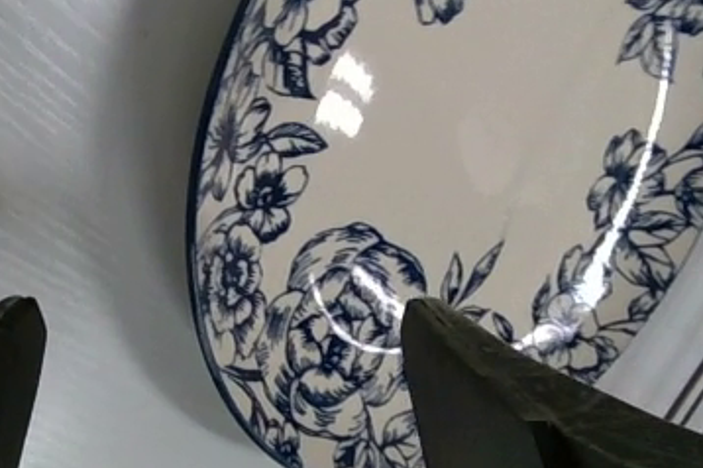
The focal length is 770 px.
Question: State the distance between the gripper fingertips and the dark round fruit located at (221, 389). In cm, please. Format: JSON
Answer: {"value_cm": null}

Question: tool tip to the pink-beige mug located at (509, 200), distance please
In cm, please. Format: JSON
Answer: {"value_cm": null}

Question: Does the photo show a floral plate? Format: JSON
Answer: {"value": true}

